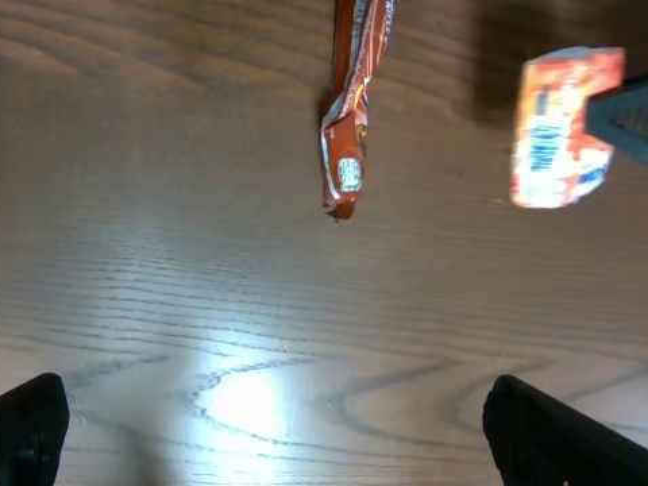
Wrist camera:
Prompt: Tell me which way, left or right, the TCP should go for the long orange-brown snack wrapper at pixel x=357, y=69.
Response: right

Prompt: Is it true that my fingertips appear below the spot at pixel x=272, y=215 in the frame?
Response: yes

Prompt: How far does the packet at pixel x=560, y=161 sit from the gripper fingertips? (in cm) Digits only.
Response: 20.9

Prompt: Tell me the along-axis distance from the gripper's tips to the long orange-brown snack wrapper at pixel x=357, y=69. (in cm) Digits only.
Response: 19.6

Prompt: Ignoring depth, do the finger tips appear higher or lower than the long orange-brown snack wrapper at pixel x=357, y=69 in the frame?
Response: lower

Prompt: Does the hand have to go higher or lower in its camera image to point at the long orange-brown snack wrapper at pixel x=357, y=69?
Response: up

